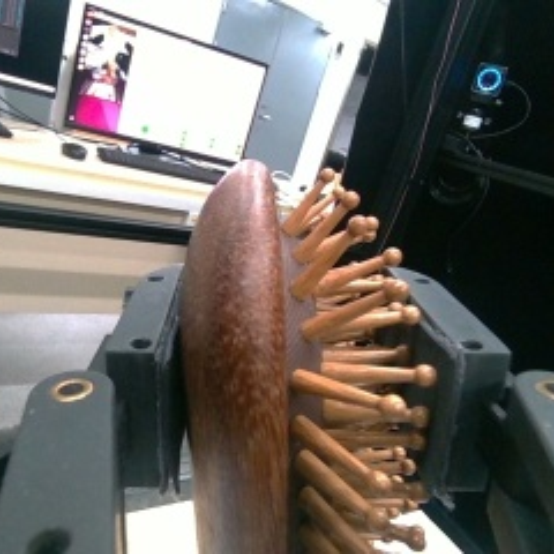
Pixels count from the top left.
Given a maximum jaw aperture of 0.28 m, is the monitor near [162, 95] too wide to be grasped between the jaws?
yes
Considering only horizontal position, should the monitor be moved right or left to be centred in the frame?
right
